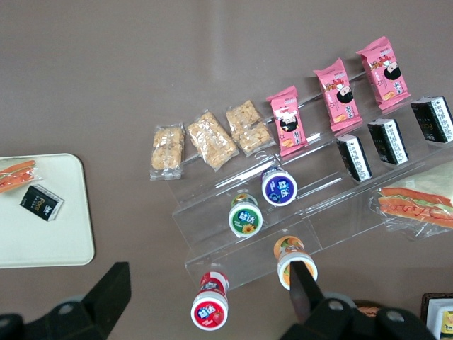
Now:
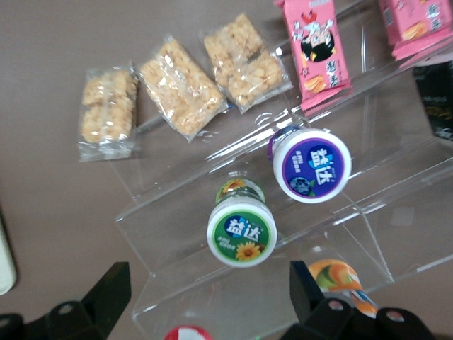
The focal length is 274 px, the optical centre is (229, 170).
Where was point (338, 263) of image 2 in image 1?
[293, 237]
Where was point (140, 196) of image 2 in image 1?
[182, 202]
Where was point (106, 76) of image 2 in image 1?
[168, 130]
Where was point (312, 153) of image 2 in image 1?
[279, 182]
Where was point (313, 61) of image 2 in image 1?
[286, 131]
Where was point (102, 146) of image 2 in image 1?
[164, 171]
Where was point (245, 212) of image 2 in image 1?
[247, 209]
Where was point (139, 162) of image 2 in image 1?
[182, 181]
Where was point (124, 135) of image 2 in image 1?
[178, 166]
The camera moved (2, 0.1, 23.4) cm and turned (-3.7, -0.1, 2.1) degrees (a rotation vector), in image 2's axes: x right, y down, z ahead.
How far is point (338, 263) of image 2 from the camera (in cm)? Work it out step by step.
In image 1: (293, 237)
Lens distortion: small
Corrected for the turn = (293, 237) rotated by (3.7, 0.1, -2.1) degrees = (295, 216)
Disparity in y = 216 - 263 = -47 px
Pixels from centre = 216 - 170 = 46 px
Depth = (focal length × move down - pixels from centre × move ahead) / disparity = (274 × 0.1 - 46 × 23.4) / (-47) = (27.4 - 1076.4) / (-47) = -1049 / (-47) = 22.3 cm
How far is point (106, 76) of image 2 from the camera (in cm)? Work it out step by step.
In image 1: (168, 130)
Lens distortion: small
Corrected for the turn = (168, 130) rotated by (3.7, 0.1, -2.1) degrees = (166, 114)
Disparity in x = 166 - 106 = 60 px
Pixels from centre = 166 - 229 = -63 px
Depth = (focal length × move right - pixels from centre × move ahead) / disparity = (274 × 2 - (-63) × 23.4) / 60 = (548 - (-1474.2)) / 60 = 2022.2 / 60 = 33.7 cm
